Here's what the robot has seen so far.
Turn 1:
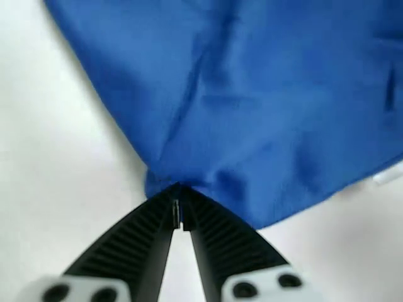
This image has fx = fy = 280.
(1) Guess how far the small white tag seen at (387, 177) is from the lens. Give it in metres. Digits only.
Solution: 0.157
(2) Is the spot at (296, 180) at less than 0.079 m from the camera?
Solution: no
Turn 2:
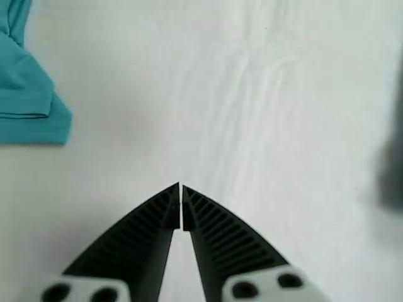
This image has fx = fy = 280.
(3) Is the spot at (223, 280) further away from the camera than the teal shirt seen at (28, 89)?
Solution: no
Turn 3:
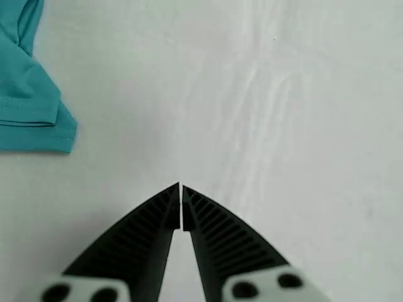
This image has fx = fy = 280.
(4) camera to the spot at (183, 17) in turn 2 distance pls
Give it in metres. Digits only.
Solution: 0.196
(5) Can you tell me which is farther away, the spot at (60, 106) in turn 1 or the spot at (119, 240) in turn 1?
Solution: spot at (60, 106) in turn 1
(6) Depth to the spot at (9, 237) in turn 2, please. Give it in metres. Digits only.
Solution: 0.220
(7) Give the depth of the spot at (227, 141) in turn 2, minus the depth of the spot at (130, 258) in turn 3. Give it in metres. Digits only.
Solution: 0.108
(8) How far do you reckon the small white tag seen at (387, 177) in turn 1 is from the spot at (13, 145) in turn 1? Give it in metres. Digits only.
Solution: 0.208
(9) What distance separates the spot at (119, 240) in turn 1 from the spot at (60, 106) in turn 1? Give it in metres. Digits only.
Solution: 0.095
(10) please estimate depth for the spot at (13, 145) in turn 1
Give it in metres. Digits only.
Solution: 0.159
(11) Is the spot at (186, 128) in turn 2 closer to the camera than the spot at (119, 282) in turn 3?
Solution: no
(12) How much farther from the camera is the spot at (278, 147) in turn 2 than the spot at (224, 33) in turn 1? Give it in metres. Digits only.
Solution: 0.048
